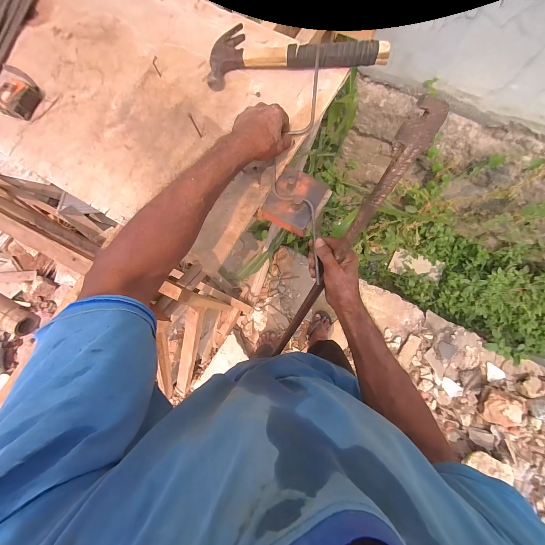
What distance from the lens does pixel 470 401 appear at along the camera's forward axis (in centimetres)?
119.2

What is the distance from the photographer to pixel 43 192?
5.291 ft

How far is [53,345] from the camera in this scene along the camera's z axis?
0.20 m

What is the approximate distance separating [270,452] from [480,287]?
175.3 cm

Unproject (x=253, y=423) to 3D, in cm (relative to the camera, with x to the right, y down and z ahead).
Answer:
(-1.6, 13.2, 22.1)

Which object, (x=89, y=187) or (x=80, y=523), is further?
(x=89, y=187)

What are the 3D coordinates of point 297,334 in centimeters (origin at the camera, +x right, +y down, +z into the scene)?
(13.8, 33.6, 136.2)

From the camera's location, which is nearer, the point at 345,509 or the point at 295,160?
the point at 345,509

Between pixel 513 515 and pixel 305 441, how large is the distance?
0.22 m

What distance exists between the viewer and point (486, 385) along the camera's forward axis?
46.91 inches

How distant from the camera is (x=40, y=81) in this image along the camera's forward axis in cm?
51.7

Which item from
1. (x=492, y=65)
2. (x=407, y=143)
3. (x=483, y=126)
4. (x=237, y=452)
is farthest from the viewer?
(x=483, y=126)

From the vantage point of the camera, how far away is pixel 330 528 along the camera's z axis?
129 millimetres

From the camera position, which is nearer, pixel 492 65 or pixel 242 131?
pixel 242 131

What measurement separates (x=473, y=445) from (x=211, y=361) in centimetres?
129.1

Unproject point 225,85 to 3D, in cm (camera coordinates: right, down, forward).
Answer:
(-9.4, -37.4, 50.4)

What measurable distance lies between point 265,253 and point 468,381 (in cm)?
117.0

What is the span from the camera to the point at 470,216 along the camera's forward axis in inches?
53.01

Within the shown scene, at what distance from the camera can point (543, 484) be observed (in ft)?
3.50

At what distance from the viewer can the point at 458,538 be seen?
160 millimetres

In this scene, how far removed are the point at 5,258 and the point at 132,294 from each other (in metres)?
1.79

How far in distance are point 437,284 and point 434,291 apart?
6.0cm

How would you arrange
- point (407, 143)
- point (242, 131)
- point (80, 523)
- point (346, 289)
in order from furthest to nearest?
point (346, 289) > point (242, 131) > point (407, 143) > point (80, 523)
